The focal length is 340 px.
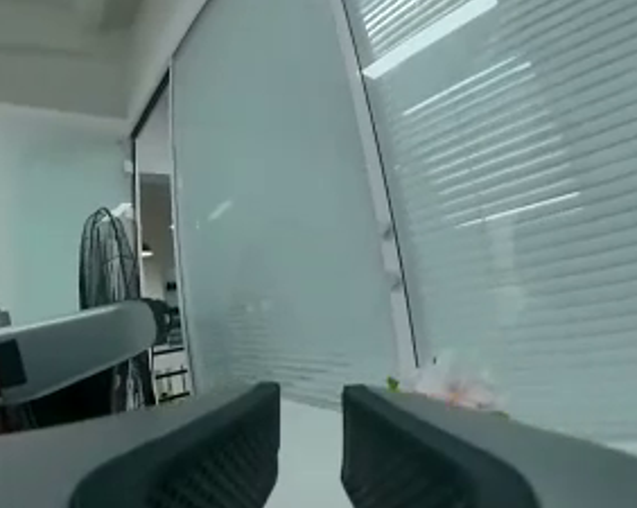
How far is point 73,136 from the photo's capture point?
72.99 inches

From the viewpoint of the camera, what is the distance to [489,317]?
51.6 centimetres

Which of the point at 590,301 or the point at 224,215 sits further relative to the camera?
the point at 224,215

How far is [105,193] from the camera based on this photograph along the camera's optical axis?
76.77 inches

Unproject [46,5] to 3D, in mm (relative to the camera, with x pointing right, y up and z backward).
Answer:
(-2063, 1834, -1725)

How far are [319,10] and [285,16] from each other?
0.147 m

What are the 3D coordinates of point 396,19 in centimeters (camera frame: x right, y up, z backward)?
(16.3, 47.3, -58.8)

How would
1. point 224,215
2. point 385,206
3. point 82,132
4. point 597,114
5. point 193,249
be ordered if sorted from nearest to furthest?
point 597,114 < point 385,206 < point 224,215 < point 193,249 < point 82,132

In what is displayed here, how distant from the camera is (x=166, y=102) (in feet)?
5.643

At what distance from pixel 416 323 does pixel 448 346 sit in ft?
0.228

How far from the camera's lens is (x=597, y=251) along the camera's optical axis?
1.288 feet

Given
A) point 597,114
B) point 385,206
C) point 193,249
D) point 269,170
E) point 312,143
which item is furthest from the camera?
point 193,249

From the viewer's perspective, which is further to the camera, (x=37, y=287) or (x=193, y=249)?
(x=37, y=287)

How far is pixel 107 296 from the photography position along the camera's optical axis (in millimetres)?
954

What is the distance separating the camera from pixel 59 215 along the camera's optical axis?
1.748 m

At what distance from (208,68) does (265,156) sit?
58.0 centimetres

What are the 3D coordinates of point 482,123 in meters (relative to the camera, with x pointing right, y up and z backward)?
(0.268, 0.208, -0.498)

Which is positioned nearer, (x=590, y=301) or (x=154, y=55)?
(x=590, y=301)

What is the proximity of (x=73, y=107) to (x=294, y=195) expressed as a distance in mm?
2086

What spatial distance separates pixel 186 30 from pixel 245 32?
1.897 ft

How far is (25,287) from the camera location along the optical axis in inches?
61.88

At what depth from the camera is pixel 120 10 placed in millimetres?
2017

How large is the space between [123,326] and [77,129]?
8.076ft
